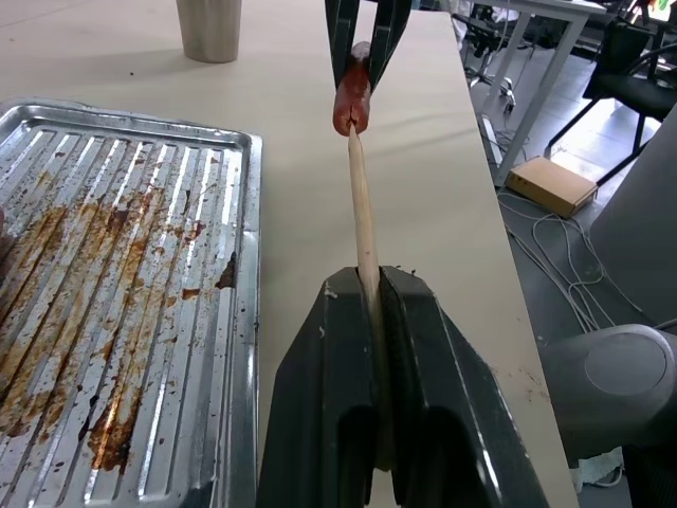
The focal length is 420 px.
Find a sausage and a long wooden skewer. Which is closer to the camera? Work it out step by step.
Sausage: pixel (353, 92), depth: about 16.9 cm
Long wooden skewer: pixel (367, 259), depth: about 10.0 cm
Compare the depths: 10.0 < 16.9
Answer: long wooden skewer
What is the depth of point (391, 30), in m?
0.179
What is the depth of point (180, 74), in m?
0.332
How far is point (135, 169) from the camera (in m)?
0.223
